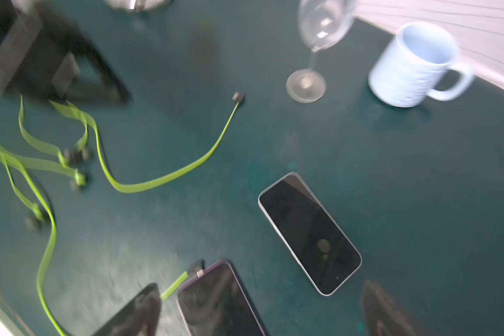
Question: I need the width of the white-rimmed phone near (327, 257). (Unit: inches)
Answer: The estimated width of the white-rimmed phone near (327, 257) is 2.9 in.

